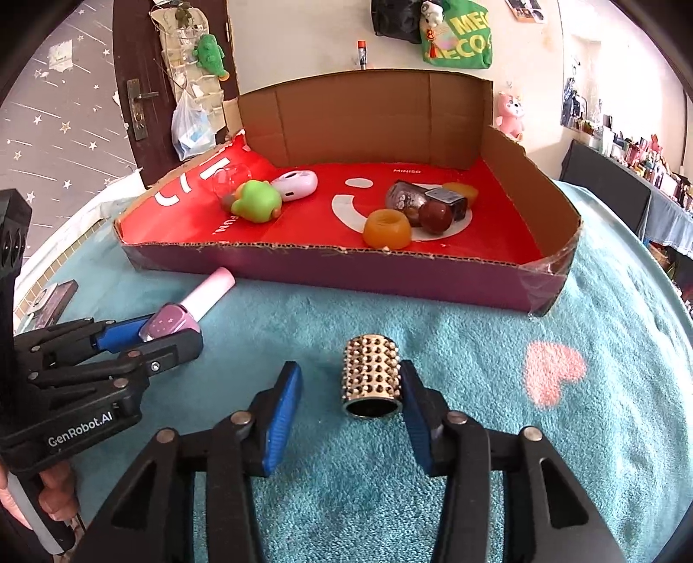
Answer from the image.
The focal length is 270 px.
[request] What depth does the camera see the studded gold metal cylinder at (373, 373) at? Tell me briefly.
[reply] I'd estimate 10.2 centimeters.
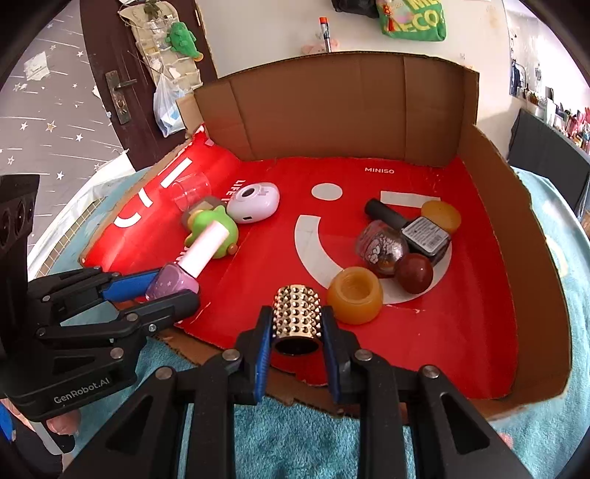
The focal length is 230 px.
[request] What depth does the camera see the gold studded cylinder at (296, 317) at? Tell me briefly.
[reply] I'd estimate 10.2 centimeters.
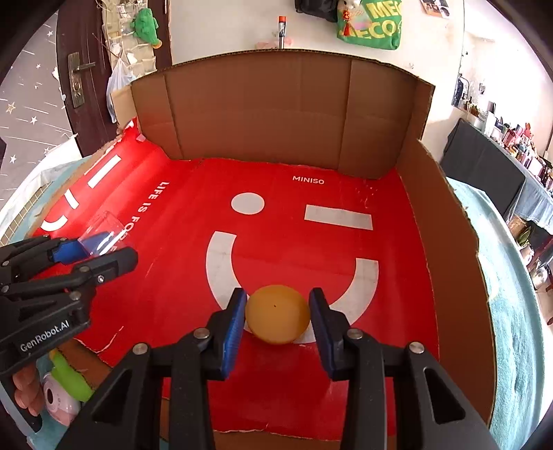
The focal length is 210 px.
[request] What depth does the camera see the yellow ball at (277, 313) at? Tell me briefly.
[reply] I'd estimate 11.0 centimeters.
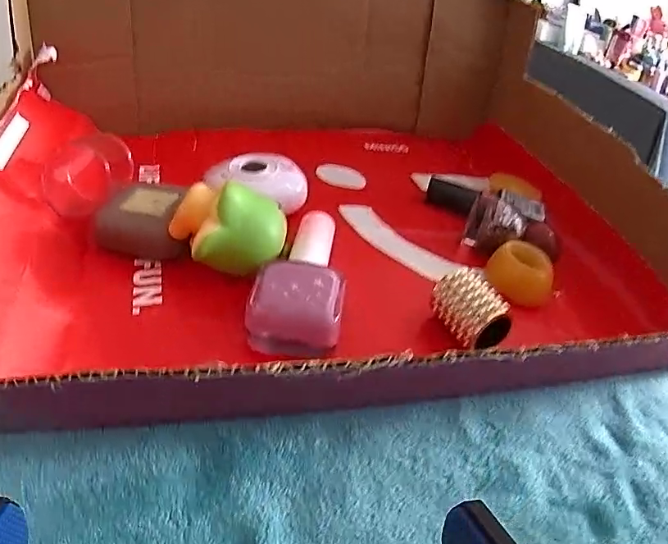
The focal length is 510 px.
[request] What depth does the camera see the cardboard tray at (318, 390) at? Tell me briefly.
[reply] I'd estimate 15.0 centimeters.
